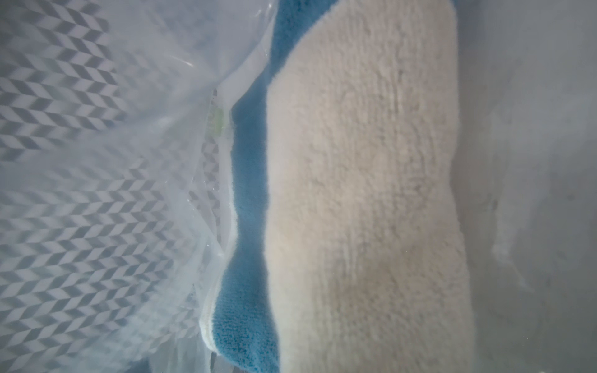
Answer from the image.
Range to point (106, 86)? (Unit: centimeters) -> 29.7 centimeters
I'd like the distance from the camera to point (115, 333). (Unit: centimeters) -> 30.4 centimeters
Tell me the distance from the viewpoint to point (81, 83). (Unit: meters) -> 0.287 meters
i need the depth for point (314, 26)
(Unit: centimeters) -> 6.2 centimeters
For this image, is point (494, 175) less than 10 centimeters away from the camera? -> yes
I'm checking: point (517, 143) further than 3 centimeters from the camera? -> yes
